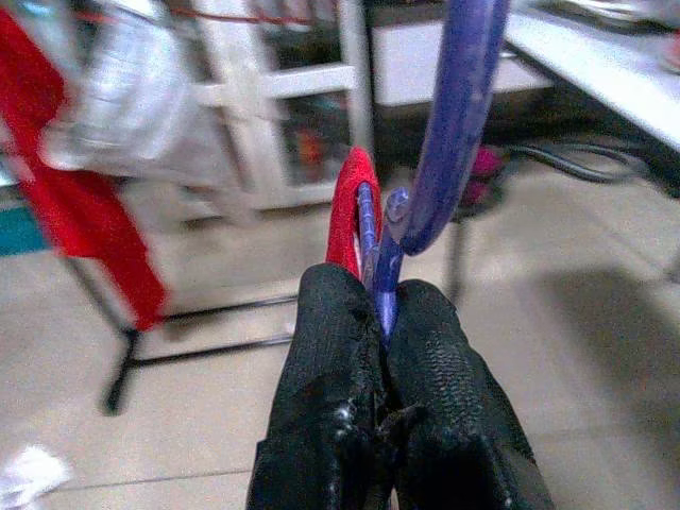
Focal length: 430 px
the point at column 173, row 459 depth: 81.8 centimetres.
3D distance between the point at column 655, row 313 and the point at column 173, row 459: 100.4 centimetres.
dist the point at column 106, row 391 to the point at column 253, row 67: 79.7 centimetres.
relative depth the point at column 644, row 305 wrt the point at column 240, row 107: -19.3 centimetres.
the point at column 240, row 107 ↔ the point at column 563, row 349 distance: 92.5 centimetres.
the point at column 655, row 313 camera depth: 87.9 centimetres.
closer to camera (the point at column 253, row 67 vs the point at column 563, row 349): The point at column 563, row 349.
